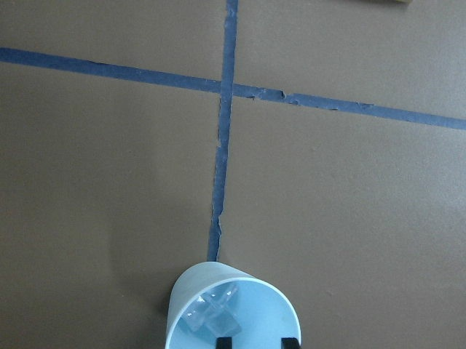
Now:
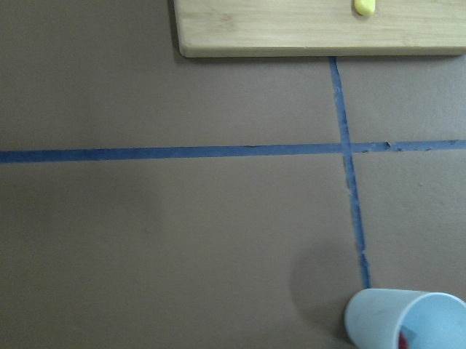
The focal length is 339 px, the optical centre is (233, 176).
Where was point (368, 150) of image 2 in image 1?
[255, 97]
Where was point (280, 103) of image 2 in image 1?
[148, 14]
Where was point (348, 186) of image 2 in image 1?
[218, 136]
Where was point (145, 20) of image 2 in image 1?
out of view
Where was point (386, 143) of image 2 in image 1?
[281, 92]
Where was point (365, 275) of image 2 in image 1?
[214, 244]
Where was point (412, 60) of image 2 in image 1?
out of view
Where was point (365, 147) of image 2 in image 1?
[251, 92]
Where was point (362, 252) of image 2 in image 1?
[218, 217]
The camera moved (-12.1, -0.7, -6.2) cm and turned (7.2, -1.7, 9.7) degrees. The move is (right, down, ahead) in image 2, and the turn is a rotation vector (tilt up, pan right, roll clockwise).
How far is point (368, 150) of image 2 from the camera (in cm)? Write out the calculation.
Same point in image 1: (255, 97)
Lens distortion: small
With the camera's turn undone = (255, 97) rotated by (-7.2, 1.7, -9.7) degrees = (255, 137)
Shift in x = 255 - 368 = -113 px
Pixels from centre = 255 - 233 = 22 px
Depth = (focal length * move right - pixels from centre * move ahead) / shift = (339 * (-12.1) - 22 * (-6.2)) / (-113) = (-4101.9 - (-136.4)) / (-113) = -3965.5 / (-113) = 35.1 cm
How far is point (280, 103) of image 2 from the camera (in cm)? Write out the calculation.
Same point in image 1: (148, 14)
Lens distortion: small
With the camera's turn undone = (148, 14) rotated by (-7.2, 1.7, -9.7) degrees = (141, 79)
Shift in x = 141 - 280 = -139 px
Pixels from centre = 141 - 233 = -92 px
Depth = (focal length * move right - pixels from centre * move ahead) / shift = (339 * (-12.1) - (-92) * (-6.2)) / (-139) = (-4101.9 - 570.4) / (-139) = -4672.3 / (-139) = 33.6 cm
